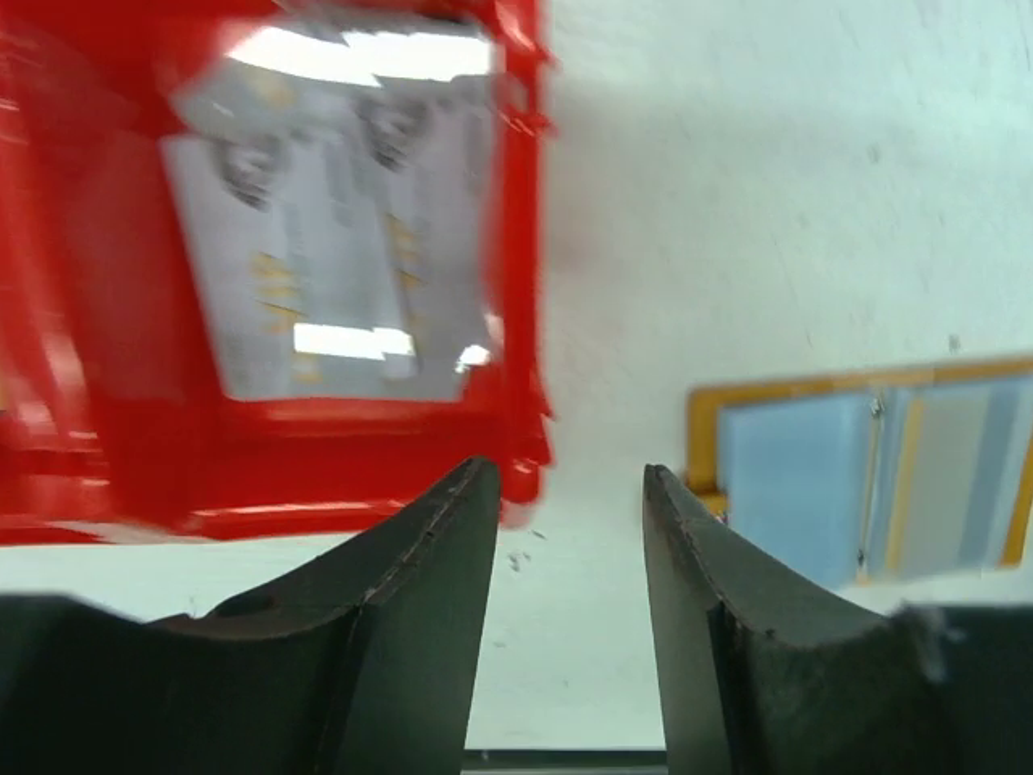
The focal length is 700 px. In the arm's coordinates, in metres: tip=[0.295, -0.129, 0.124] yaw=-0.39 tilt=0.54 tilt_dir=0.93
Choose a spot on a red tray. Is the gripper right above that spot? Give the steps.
Red tray: at (520, 323)
Spot straight below the gripper: (532, 327)
Offset right in the image ≈ -0.007 m
Offset up in the image ≈ 0.020 m
Image right, in the arm's axes = (cos(yaw), sin(yaw)) = (cos(-0.39), sin(-0.39)) = (0.925, -0.380)
Image up, in the arm's axes = (-sin(yaw), cos(yaw)) = (0.380, 0.925)
Move = offset right × image right + offset up × image up = -0.007 × (0.925, -0.380) + 0.020 × (0.380, 0.925) = (0.001, 0.021) m
New position = tip + move = (0.295, -0.129) + (0.001, 0.021) = (0.296, -0.108) m
Distance to move = √(0.001² + 0.021²) = 0.021 m
Lined up (within 0.02 m)? 0.021 ≥ 0.02, so no
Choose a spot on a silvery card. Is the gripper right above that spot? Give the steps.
Silvery card: at (333, 244)
Spot straight below the gripper: (532, 327)
Offset right in the image ≈ -0.064 m
Offset up in the image ≈ 0.034 m
Image right, in the arm's axes = (cos(yaw), sin(yaw)) = (cos(-0.39), sin(-0.39)) = (0.925, -0.380)
Image up, in the arm's axes = (-sin(yaw), cos(yaw)) = (0.380, 0.925)
Move = offset right × image right + offset up × image up = -0.064 × (0.925, -0.380) + 0.034 × (0.380, 0.925) = (-0.046, 0.056) m
New position = tip + move = (0.295, -0.129) + (-0.046, 0.056) = (0.249, -0.073) m
Distance to move = √((-0.046)² + 0.056²) = 0.072 m
Lined up (within 0.02 m)? 0.072 ≥ 0.02, so no
